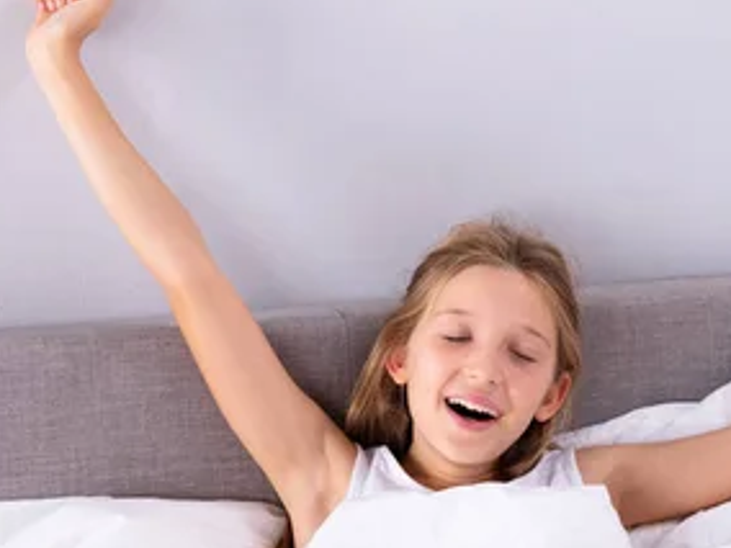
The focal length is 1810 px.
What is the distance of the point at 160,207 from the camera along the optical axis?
1.90m

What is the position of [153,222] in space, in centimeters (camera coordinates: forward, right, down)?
(189, -22, -5)

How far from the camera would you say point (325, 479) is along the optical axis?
1.94 meters

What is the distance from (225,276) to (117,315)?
0.14m

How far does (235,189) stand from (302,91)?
134 millimetres

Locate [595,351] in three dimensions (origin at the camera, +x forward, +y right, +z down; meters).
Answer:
(2.10, 0.27, 0.09)

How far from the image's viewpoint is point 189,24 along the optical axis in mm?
1995

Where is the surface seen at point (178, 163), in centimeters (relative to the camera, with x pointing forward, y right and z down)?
(202, -20, -12)

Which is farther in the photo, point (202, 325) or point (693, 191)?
point (693, 191)

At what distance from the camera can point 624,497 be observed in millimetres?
2015

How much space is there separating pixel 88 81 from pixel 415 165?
1.34ft

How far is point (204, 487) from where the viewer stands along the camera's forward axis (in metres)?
1.96

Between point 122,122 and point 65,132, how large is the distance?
8 cm

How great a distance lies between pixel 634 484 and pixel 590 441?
9 cm

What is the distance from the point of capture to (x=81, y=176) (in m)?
1.98

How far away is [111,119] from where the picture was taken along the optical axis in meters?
1.91

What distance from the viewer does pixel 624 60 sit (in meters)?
2.17

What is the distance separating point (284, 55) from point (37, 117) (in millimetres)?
281

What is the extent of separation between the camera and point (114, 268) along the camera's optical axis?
6.60 ft
